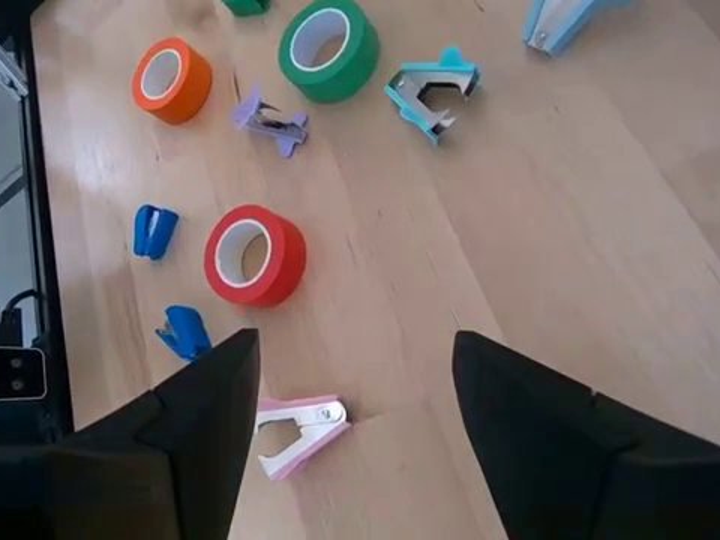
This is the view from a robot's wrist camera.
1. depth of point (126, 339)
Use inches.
Roughly 14.2 in
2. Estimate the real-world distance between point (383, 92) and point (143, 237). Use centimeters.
Roughly 20.0 cm
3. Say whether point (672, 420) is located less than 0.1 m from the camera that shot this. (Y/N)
N
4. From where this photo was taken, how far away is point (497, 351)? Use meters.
Roughly 0.095 m
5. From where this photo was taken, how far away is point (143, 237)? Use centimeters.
Roughly 34.8 cm
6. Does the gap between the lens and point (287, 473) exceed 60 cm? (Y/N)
N
